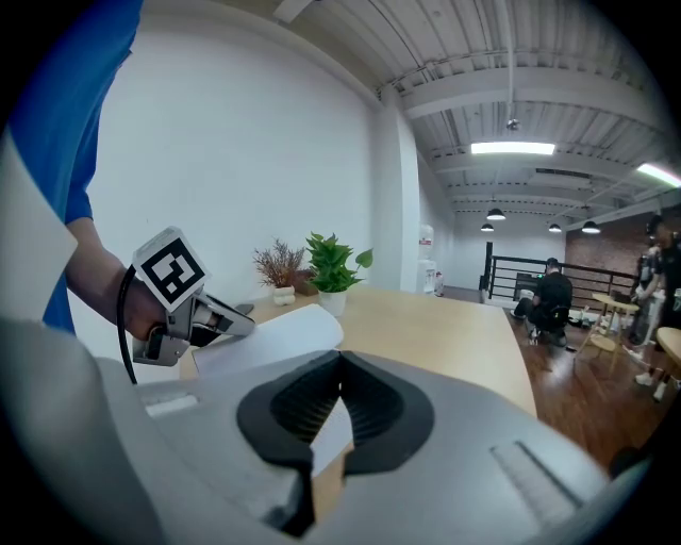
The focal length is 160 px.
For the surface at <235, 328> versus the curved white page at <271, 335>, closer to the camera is the surface at <235, 328>.
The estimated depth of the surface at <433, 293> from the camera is 2103 mm.
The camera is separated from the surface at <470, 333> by 398 mm.
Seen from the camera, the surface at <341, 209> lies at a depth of 1145 mm.
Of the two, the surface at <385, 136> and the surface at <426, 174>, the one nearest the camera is the surface at <385, 136>.
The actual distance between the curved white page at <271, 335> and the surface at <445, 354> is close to 384 mm.
